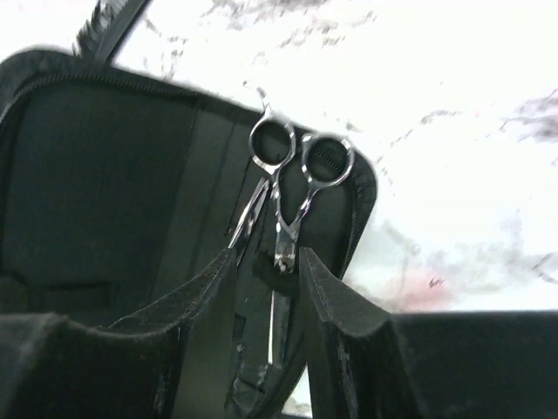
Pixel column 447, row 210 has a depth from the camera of 18.1 cm.
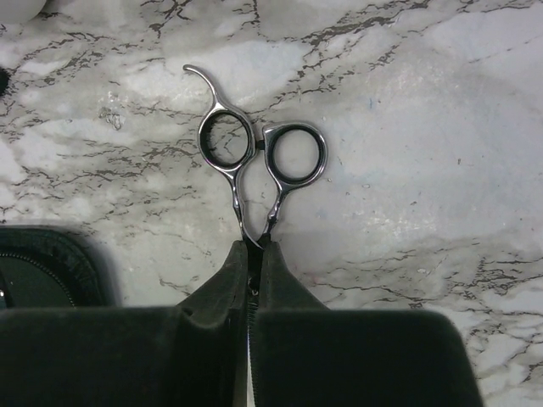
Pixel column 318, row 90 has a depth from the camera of 13.3 cm.
